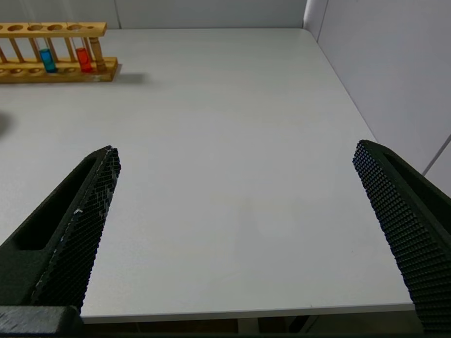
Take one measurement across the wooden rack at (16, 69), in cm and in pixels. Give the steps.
Physical size ≈ 9.5 cm
Edge pixels: (7, 23), (8, 83)
Apparent size = √((8 - 7)² + (83 - 23)²) = 60 px
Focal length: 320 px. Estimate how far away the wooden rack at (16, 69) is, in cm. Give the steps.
Depth = focal length × physical size / apparent size = 320 × 9.5 / 60 = 50.7 cm
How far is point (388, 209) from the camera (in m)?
0.101
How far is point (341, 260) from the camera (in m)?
0.303
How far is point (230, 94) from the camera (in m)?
0.515
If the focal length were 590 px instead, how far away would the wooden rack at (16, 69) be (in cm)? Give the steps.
Depth = focal length × physical size / apparent size = 590 × 9.5 / 60 = 93.4 cm
